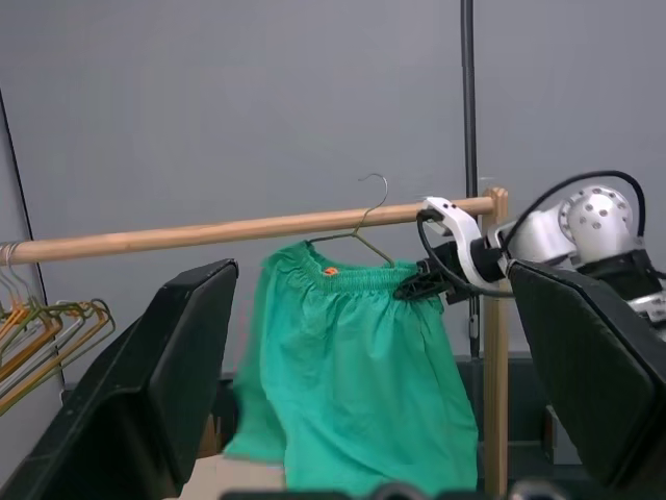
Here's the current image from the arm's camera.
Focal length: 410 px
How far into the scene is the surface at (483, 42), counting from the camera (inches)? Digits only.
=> 29.8
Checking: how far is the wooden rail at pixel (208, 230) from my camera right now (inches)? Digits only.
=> 17.4
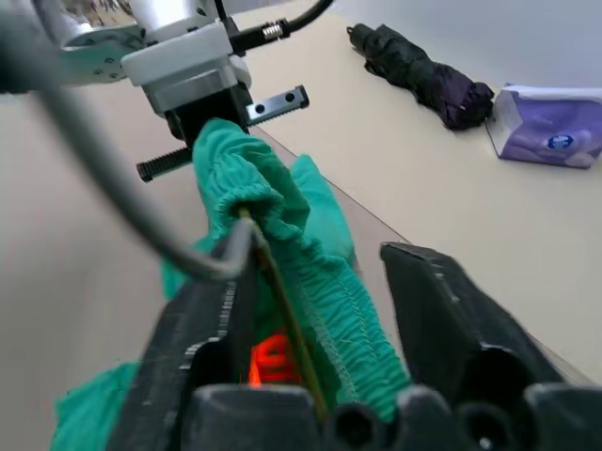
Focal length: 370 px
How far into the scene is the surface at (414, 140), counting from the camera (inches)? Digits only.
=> 20.0
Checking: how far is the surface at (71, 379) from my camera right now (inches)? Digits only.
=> 10.3
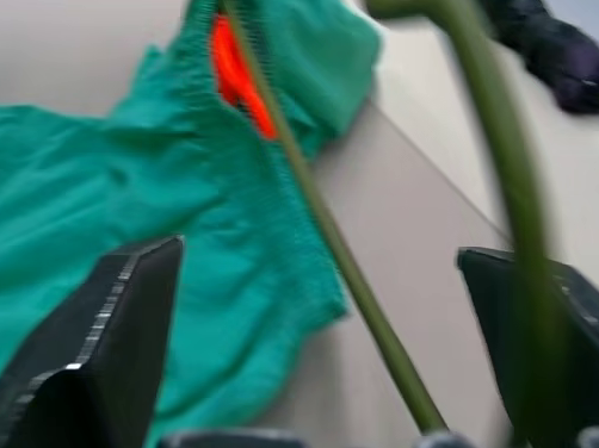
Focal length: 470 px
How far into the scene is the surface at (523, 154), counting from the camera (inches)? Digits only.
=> 2.8
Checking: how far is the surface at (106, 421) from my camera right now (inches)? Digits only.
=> 2.4
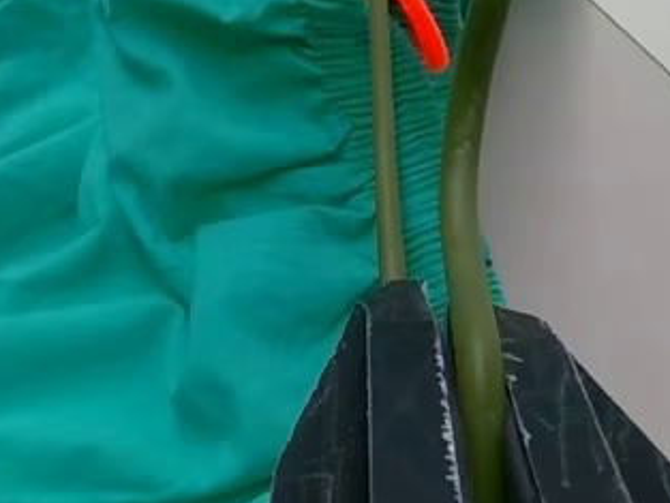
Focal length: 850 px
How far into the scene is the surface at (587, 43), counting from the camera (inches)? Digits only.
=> 15.1
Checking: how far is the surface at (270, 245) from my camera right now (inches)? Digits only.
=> 9.2
